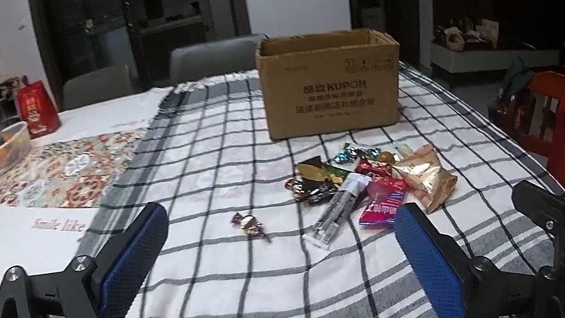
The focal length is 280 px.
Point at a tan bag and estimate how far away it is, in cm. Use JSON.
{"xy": [424, 176], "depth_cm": 30.7}
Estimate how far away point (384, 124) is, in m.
0.480
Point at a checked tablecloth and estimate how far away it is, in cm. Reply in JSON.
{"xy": [239, 272], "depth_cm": 26.4}
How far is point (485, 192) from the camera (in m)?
0.294
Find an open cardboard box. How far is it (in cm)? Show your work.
Pixel: (328, 84)
Edges: (261, 90), (398, 73)
Apparent size = √((398 - 261)² + (90 - 73)²) = 138 px
True size ≈ 22.7 cm
Distance from the camera = focal length · true size / apparent size = 280 · 22.7 / 138 = 46.1 cm
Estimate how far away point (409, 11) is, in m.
2.731
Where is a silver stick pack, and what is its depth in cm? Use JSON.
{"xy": [337, 210], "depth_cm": 30.2}
